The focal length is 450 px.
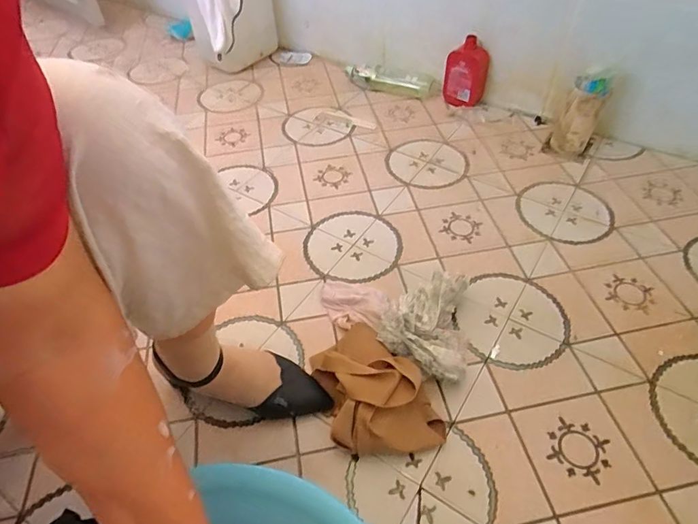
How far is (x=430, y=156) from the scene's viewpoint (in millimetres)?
992

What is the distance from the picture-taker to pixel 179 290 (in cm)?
38.6

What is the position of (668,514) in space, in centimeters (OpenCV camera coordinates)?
(36.4, 28.8, 51.5)

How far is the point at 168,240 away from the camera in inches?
13.03

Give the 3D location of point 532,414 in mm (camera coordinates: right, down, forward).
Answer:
(246, 204, 608)

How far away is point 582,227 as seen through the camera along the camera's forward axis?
32.93 inches

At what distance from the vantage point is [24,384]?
288mm

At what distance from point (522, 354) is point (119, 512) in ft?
1.781

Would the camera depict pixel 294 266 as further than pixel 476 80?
No

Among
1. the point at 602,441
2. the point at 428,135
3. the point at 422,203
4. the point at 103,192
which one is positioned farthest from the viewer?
the point at 428,135

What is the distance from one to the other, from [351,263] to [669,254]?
1.790 feet

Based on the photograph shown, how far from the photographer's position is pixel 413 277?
2.528 ft

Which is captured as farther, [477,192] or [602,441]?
[477,192]

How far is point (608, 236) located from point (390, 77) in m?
0.655

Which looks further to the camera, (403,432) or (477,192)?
(477,192)

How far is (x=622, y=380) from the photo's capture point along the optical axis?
629 millimetres

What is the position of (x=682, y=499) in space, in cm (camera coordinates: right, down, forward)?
(38.7, 27.5, 52.4)

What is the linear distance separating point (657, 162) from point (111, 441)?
42.24 inches

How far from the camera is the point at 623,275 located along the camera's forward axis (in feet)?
2.465

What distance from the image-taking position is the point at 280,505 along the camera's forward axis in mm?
453

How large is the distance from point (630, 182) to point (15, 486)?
113.9cm

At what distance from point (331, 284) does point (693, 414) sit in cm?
53.4

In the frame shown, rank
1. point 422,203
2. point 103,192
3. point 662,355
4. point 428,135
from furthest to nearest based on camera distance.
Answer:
point 428,135
point 422,203
point 662,355
point 103,192
